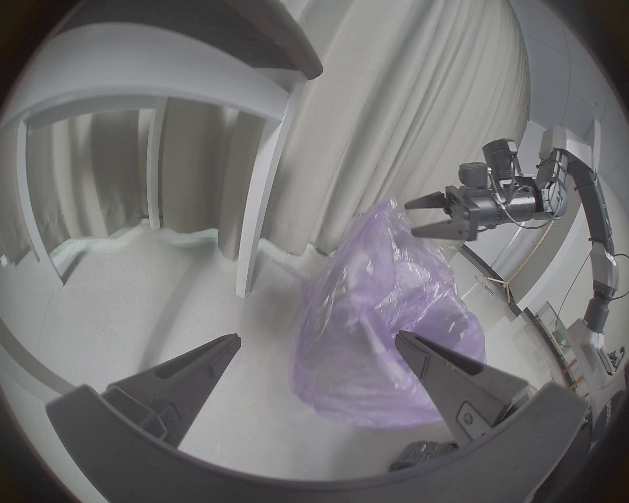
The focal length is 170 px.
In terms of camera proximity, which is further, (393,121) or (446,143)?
(446,143)

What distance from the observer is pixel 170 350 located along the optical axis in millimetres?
217

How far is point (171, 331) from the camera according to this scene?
0.797 feet

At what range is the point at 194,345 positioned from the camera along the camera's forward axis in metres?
0.247

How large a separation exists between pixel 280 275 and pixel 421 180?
0.761m

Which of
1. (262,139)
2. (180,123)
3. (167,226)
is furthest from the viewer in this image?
(167,226)

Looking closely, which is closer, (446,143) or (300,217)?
(300,217)

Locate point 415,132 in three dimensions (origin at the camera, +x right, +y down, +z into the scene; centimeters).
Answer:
(30.9, -36.7, 40.5)

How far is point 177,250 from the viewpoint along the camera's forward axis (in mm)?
392

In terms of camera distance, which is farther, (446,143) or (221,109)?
(446,143)

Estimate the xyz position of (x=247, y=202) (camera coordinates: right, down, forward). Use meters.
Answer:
(-0.103, -0.077, 0.245)

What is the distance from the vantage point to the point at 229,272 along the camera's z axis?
0.415 m

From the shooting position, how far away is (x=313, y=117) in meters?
0.345

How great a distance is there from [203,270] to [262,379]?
0.959 feet

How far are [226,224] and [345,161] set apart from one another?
38.4cm

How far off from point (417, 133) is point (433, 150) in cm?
30.3

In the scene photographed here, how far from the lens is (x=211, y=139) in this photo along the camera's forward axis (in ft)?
1.015

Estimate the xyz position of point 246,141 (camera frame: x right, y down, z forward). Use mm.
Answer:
(-128, -210, 271)

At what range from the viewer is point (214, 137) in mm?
311

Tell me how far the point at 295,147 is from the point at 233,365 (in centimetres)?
50.3

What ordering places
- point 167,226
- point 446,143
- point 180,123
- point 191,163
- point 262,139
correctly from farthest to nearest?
1. point 446,143
2. point 167,226
3. point 191,163
4. point 180,123
5. point 262,139

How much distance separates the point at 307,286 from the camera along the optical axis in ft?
1.590

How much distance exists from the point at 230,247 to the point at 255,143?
9.86 inches
